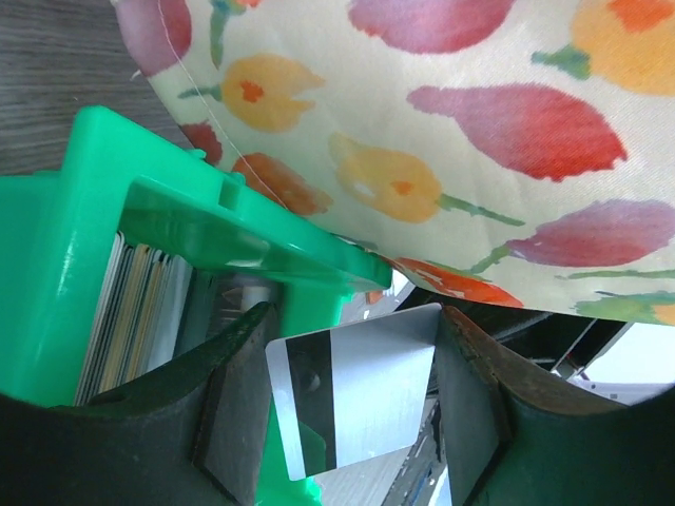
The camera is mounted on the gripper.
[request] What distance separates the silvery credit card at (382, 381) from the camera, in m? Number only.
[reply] 0.146
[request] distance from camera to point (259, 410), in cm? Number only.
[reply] 12.2
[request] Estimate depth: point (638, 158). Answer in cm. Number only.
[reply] 8.5
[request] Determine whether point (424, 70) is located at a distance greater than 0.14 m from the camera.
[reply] No.
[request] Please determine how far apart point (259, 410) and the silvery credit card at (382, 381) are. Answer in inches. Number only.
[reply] 1.7
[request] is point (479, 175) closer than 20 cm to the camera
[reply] Yes.
